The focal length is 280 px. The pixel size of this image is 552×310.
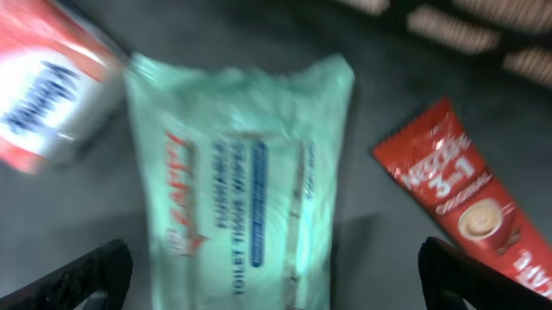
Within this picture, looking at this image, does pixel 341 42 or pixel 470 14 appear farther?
pixel 341 42

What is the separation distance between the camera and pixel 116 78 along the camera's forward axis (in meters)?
0.10

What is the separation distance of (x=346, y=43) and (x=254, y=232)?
0.08 meters

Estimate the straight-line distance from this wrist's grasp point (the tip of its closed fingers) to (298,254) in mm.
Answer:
17

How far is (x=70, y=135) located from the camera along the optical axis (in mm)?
103

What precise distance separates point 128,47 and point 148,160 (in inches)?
2.04

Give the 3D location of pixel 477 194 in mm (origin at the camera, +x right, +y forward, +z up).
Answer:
(83, 114, -16)

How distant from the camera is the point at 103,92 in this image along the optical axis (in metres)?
0.10

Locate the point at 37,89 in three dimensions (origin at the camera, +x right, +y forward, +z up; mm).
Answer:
(-79, 91, 22)

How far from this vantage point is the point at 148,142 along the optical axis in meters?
0.09

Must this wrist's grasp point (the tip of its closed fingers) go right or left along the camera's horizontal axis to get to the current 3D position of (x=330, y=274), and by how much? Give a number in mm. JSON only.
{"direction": "right", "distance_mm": 27}

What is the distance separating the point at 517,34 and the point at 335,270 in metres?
0.11

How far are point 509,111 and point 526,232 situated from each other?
0.171 feet

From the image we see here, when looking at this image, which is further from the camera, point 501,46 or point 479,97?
point 479,97

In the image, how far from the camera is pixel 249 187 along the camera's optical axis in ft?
0.32

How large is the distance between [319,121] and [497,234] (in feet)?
0.30

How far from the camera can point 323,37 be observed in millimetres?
111

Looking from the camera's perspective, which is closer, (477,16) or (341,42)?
(477,16)

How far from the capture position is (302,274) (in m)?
0.11

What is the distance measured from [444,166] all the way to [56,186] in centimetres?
17.0

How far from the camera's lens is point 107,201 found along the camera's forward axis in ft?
0.42

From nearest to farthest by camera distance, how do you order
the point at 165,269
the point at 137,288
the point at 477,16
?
1. the point at 477,16
2. the point at 165,269
3. the point at 137,288

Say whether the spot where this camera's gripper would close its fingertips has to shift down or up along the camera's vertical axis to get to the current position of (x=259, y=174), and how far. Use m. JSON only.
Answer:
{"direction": "up", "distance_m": 0.027}

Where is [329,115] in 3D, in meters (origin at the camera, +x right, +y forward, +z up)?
(0.019, 0.101, 0.014)

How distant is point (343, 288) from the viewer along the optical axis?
0.444ft

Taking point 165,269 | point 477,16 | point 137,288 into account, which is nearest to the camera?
point 477,16

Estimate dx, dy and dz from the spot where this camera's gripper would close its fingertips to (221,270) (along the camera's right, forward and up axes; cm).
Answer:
(-2.0, 0.9, -0.9)
